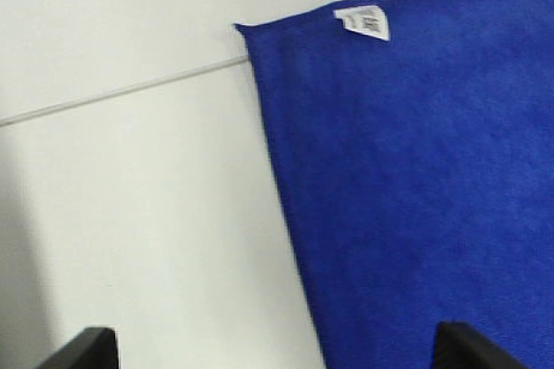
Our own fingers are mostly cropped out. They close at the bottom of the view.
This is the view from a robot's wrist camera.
Identify whether the towel at (464, 161) is left or right of the gripper in the image.
Relative to my fingers, the towel at (464, 161) is on my right.
Identify whether the small white tag at (366, 19) is left or right of the gripper in the image.
Relative to my fingers, the small white tag at (366, 19) is on my right.
Still short of the towel at (464, 161) after the jaws advance 40 centimetres straight ahead? Write 1 for yes and 0 for no.
0
Is the small white tag at (366, 19) still farther away than 10 centimetres along the line the tool tip is pointing? Write 1 for yes and 0 for no.
1
How much up-down offset separates the small white tag at (366, 19) from the TCP's approach line in the tool frame in cm?
On the wrist cam picture, the small white tag at (366, 19) is away from where the fingers aim, vertically, by 5 centimetres up.
